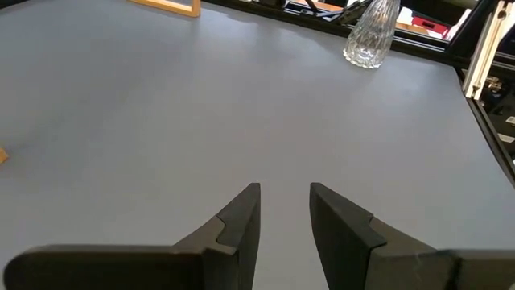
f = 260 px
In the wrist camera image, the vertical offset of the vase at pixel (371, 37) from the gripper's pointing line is 8 cm up.
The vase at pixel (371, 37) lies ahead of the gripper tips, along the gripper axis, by 33 cm.
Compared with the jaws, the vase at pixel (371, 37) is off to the right.
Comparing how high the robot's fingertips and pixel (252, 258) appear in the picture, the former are higher.
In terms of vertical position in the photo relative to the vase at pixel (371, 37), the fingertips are further down.
